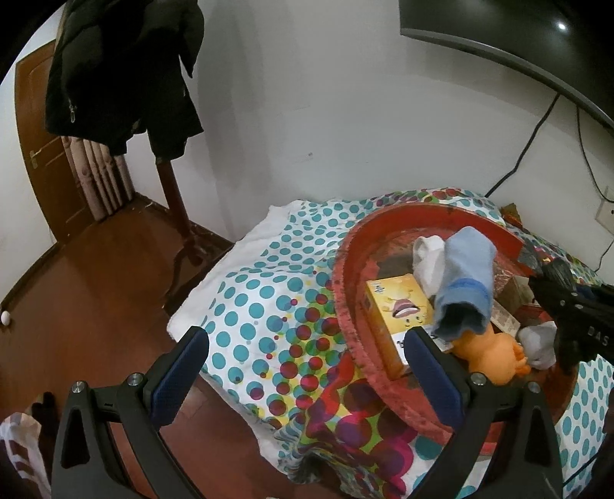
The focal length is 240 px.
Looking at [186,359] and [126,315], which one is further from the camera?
[126,315]

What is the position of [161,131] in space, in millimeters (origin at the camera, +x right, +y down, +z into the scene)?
(-391, -349, 483)

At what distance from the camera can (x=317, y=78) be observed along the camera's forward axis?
441 millimetres

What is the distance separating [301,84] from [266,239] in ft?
1.340

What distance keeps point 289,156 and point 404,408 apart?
658mm

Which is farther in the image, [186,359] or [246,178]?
[246,178]

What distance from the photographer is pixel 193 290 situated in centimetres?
42.7

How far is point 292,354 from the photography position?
0.328 metres

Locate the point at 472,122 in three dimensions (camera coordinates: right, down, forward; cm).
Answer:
(32.4, -26.8, 31.5)

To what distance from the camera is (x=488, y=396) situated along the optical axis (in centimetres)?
5.0

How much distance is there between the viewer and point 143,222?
60.87 inches

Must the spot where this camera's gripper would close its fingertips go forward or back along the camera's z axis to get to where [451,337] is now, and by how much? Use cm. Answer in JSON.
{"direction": "forward", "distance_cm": 2.2}

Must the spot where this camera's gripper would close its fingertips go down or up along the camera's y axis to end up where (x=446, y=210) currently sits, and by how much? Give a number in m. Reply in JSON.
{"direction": "up", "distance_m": 0.111}

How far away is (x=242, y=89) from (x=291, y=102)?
19.4 cm

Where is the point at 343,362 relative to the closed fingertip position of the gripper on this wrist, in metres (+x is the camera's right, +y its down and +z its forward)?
(0.032, 0.053, 0.059)

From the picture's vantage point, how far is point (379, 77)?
0.368m

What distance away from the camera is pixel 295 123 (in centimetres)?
55.6

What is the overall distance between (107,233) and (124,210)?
0.367 meters

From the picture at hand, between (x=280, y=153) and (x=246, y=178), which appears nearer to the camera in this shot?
(x=280, y=153)

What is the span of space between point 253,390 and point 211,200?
94.7 centimetres

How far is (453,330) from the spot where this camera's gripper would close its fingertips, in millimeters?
118

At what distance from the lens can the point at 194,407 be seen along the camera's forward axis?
65.4 cm

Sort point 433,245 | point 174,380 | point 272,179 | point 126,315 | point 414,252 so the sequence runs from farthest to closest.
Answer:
point 126,315
point 272,179
point 414,252
point 433,245
point 174,380

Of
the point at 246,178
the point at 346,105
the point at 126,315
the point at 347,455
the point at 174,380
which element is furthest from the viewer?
the point at 126,315

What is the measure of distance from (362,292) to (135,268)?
4.718 feet

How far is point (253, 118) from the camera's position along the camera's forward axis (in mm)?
616

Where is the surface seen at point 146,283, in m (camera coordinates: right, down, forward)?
(-0.878, 0.123, 1.080)
